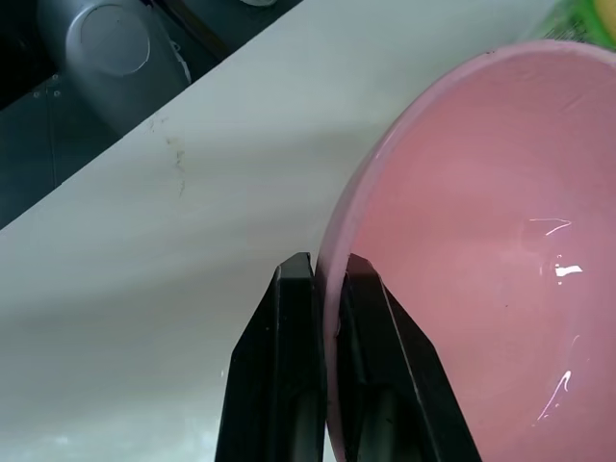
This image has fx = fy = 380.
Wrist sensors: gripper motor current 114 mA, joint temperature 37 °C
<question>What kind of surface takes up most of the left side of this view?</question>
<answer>It is a smooth, pale white surface with a few small marks on it.</answer>
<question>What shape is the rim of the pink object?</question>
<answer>The rim is rounded, curving like part of a circle or oval.</answer>
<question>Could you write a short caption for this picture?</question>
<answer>A robot's black gripper closes around the rim of a pink bowl above a white surface.</answer>
<question>Find out if point <563, 279> is farther than 8 cm from the camera
Yes or no?</question>
<answer>Yes</answer>
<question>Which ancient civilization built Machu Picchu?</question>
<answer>The Inca</answer>
<question>From the camera's point of view, is point <308, 88> more than 50 cm away? Yes or no?</question>
<answer>No</answer>
<question>the depth at the point at <480, 242>?</question>
<answer>13.8 cm</answer>
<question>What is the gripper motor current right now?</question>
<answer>The gripper motor current is 114 mA.</answer>
